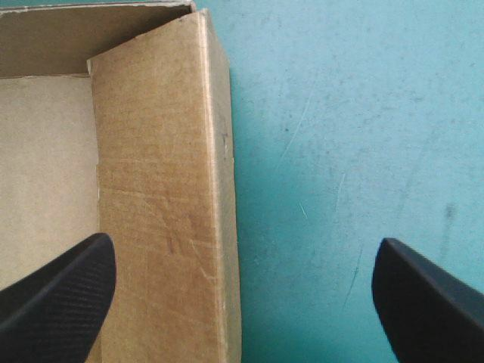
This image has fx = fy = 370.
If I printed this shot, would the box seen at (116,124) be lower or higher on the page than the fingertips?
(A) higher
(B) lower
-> (A)
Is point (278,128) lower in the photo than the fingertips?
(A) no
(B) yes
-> (A)
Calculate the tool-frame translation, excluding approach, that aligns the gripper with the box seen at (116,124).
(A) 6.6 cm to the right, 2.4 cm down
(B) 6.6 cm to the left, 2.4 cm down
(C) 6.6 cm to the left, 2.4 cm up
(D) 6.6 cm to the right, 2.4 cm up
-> (C)
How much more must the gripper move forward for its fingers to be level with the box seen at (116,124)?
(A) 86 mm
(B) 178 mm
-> (A)
